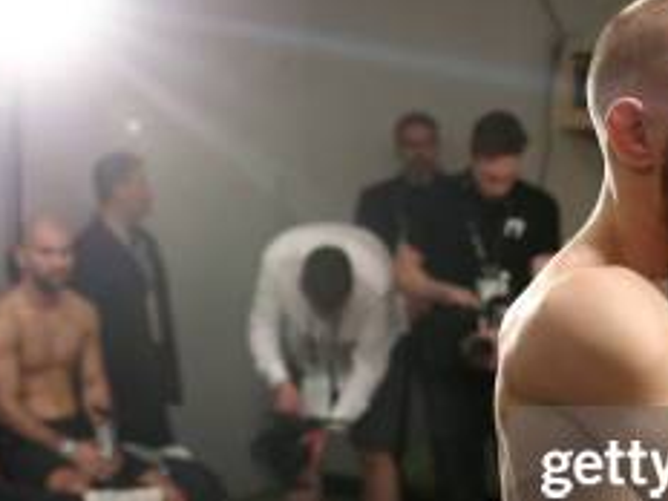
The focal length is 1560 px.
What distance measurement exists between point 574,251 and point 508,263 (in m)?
3.25

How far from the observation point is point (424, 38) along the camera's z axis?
6695 mm

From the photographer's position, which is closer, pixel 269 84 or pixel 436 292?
pixel 436 292

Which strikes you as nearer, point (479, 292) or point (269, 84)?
point (479, 292)

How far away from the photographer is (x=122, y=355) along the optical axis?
5.16 metres

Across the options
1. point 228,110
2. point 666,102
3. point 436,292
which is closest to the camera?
point 666,102

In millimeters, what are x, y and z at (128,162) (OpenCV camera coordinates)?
(-688, -293, 5239)

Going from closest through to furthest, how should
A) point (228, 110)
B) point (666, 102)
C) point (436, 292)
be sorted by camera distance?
point (666, 102) < point (436, 292) < point (228, 110)

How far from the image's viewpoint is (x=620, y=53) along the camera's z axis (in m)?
1.36

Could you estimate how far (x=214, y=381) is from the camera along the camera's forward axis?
21.6 ft

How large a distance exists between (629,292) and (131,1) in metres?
5.09

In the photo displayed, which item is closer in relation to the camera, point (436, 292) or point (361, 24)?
point (436, 292)

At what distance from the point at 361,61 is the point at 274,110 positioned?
0.44m

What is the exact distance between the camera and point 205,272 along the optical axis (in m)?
6.54

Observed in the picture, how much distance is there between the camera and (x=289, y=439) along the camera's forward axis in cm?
484

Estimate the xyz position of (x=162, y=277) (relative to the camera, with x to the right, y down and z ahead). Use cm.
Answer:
(-61, 10, 561)

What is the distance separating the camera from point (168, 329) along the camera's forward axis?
5.60 meters

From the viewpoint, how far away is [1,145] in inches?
227

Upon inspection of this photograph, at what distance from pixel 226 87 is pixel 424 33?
880 mm

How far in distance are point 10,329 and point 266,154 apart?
7.88 feet

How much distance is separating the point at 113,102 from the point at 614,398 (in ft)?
16.5

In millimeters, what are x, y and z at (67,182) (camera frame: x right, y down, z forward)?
(-1019, -258, 5995)

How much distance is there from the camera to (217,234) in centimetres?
659
